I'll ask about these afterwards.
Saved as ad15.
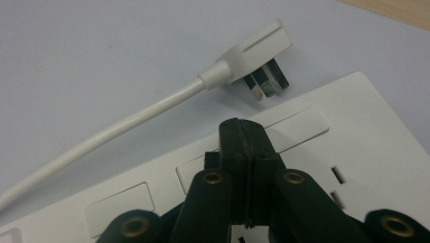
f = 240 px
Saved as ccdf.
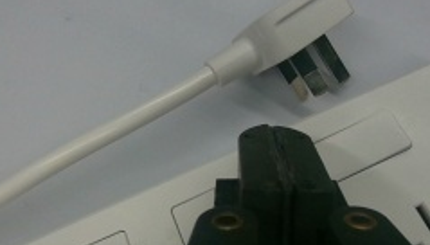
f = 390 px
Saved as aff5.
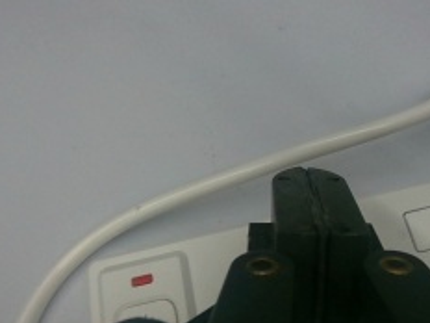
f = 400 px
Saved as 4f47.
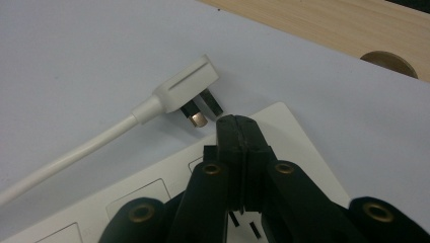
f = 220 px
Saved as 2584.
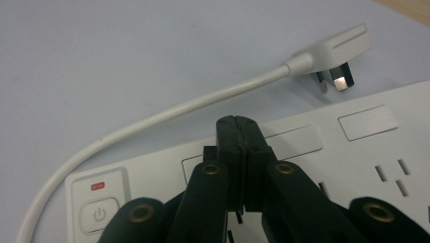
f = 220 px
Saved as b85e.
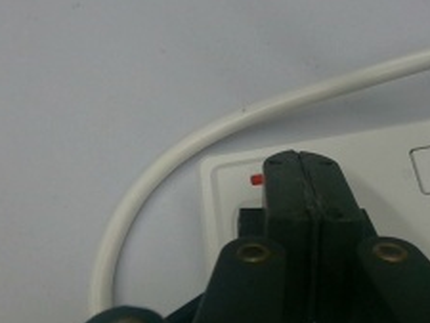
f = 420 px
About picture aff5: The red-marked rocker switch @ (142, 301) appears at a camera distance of 5 inches.
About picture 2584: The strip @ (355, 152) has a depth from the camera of 4 inches.
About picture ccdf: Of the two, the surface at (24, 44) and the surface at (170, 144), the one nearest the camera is the surface at (170, 144).
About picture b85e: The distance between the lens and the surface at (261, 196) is 5 inches.
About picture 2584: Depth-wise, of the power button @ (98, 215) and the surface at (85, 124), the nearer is the power button @ (98, 215).
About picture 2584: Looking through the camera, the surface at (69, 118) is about 6 inches away.
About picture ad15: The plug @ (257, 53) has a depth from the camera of 5 inches.
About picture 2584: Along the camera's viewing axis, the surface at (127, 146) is 6 inches out.
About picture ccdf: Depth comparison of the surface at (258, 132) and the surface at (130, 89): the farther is the surface at (130, 89).
